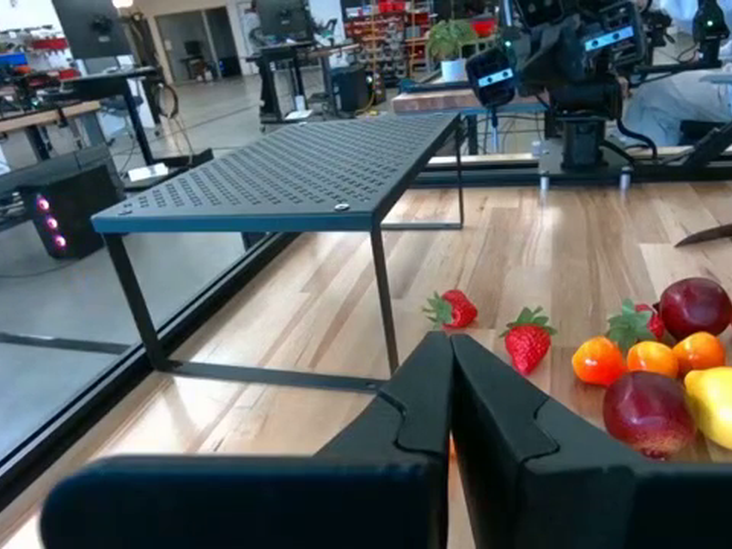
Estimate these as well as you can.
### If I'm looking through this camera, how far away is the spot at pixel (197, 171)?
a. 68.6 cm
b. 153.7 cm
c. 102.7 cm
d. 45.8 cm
d

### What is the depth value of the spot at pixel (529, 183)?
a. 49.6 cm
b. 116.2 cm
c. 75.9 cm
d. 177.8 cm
c

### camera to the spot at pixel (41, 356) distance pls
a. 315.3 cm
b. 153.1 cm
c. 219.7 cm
c

